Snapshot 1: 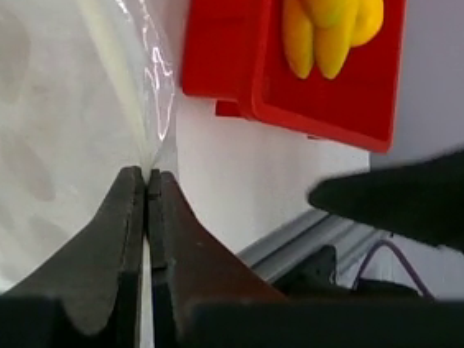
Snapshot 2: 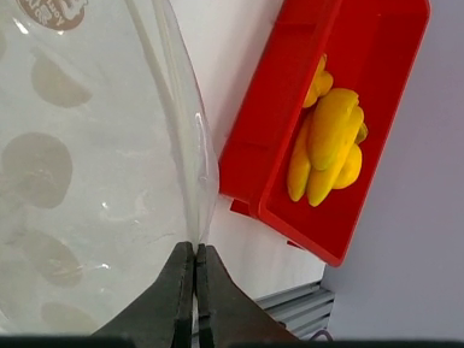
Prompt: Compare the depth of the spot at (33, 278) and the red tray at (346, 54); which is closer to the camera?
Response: The spot at (33, 278).

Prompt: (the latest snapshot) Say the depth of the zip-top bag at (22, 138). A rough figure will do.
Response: Roughly 32cm.

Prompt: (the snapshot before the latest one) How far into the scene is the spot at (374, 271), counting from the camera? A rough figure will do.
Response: Roughly 91cm.

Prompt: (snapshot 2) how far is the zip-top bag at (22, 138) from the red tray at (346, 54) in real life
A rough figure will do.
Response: Roughly 54cm.

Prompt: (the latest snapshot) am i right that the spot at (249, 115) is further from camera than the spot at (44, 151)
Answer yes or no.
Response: Yes.

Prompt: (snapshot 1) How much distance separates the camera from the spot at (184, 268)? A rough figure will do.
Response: Roughly 9cm.

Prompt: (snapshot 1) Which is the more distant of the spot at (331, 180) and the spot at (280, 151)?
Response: The spot at (280, 151).

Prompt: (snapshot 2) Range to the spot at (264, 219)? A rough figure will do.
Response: Roughly 48cm.

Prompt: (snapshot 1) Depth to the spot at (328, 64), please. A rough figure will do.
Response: Roughly 61cm.

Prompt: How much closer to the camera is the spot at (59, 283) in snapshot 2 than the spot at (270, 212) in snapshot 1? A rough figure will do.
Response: 32cm.

